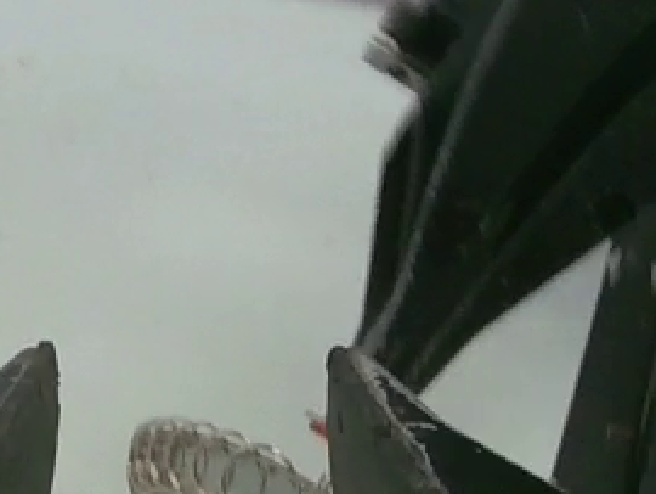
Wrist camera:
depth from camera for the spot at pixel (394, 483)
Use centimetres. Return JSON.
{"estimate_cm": 10.0}

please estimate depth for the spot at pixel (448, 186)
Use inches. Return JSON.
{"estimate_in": 7.9}

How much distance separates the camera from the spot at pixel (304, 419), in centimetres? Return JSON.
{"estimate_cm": 51.0}

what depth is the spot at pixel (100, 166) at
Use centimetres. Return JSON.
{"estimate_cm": 65.6}

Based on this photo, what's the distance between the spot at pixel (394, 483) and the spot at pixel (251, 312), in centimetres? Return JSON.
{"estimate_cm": 46.6}

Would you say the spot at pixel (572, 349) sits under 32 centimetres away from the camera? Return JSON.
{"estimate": false}

